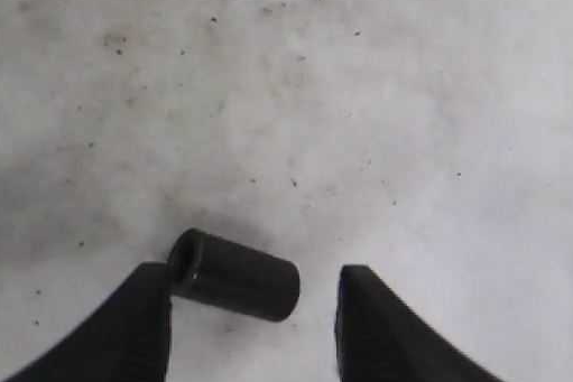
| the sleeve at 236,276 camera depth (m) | 0.14 |
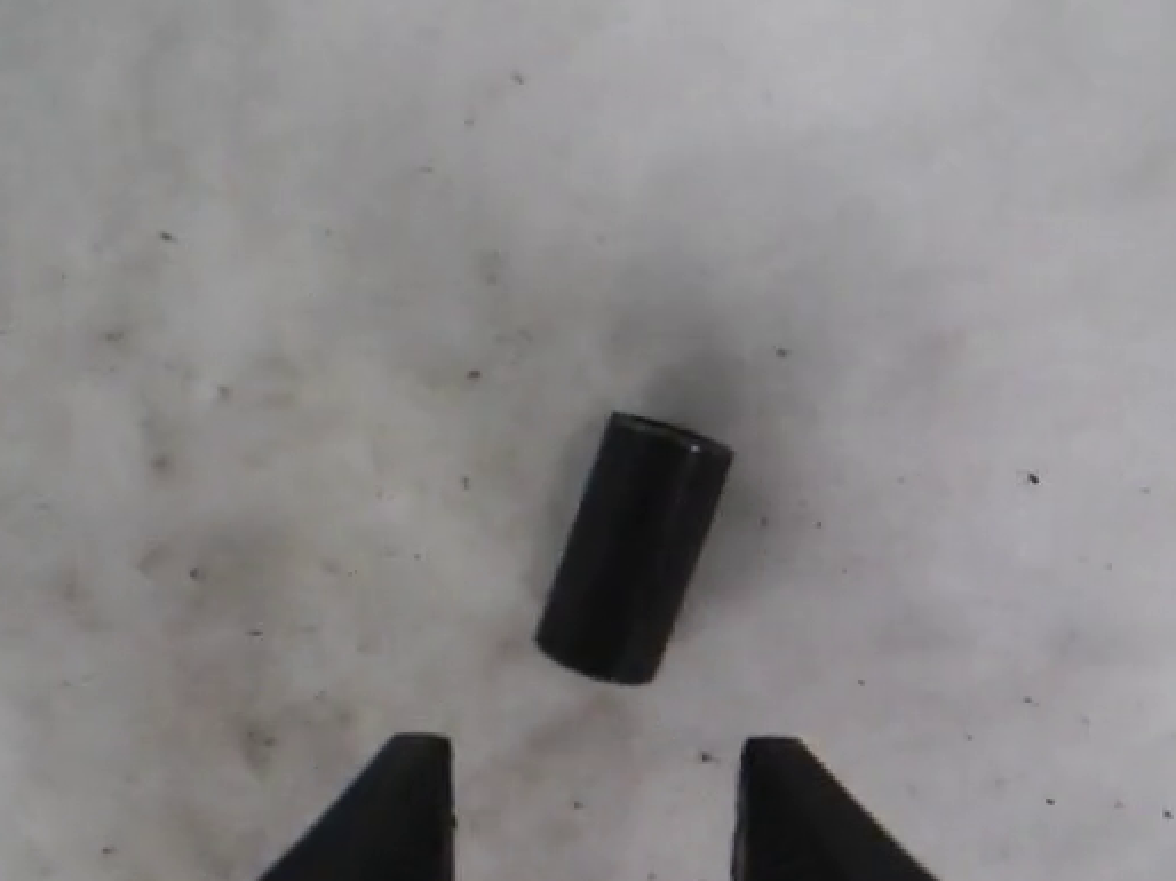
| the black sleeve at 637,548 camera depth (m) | 0.14 |
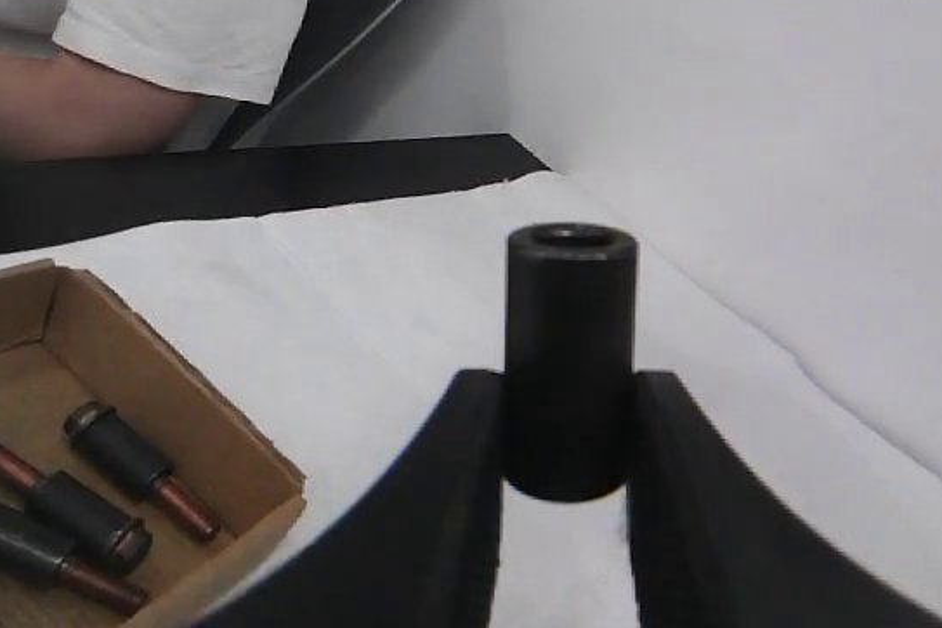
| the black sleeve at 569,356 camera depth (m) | 0.11 |
